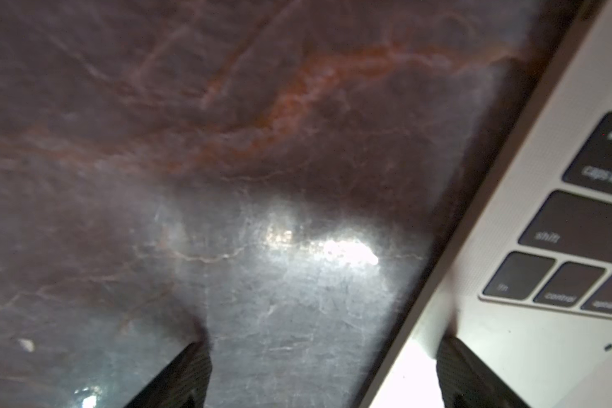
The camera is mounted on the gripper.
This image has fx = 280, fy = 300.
Which ways, and how much each, should the gripper shift so its fingertips land on the laptop @ column 573, row 284?
77 mm to the right, 26 mm up and 2 mm forward, gripper frame.
